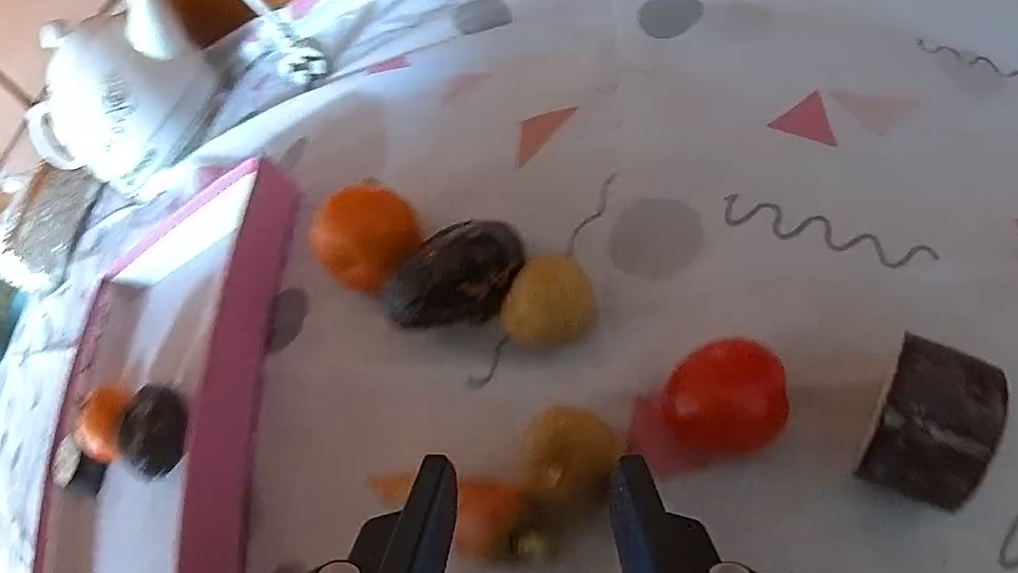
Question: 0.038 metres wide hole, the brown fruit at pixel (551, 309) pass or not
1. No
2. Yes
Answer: 2

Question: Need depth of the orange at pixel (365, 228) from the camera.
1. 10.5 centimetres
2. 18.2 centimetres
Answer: 2

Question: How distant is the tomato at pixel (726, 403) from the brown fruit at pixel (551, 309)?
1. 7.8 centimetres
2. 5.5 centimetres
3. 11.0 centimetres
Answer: 2

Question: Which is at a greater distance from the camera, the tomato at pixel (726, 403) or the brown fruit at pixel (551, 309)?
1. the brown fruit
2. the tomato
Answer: 1

